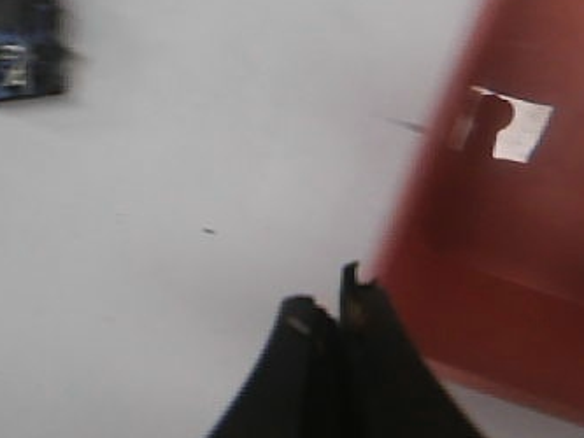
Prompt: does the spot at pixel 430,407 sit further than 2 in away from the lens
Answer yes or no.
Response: yes

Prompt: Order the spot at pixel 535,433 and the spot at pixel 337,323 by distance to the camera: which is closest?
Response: the spot at pixel 337,323

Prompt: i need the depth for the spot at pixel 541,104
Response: 11.4 in

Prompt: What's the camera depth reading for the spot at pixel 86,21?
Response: 12.3 in

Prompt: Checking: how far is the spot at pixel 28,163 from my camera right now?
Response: 12.8 in

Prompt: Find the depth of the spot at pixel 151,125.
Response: 12.4 in

